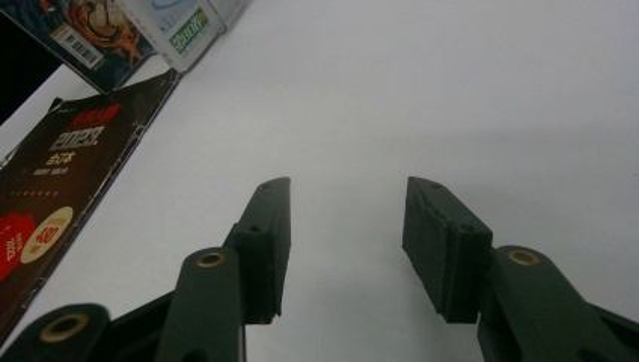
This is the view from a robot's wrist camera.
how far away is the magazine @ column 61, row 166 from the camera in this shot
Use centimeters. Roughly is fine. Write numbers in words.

twenty-nine centimetres

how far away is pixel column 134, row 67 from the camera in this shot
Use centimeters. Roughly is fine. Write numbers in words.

thirty-six centimetres

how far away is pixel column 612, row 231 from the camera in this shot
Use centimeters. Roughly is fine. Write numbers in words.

ten centimetres

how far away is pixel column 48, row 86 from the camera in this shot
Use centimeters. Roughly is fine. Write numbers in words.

forty-eight centimetres

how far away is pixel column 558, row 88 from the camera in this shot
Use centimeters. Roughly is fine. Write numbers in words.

thirteen centimetres

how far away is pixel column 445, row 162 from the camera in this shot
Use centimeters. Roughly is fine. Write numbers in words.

thirteen centimetres

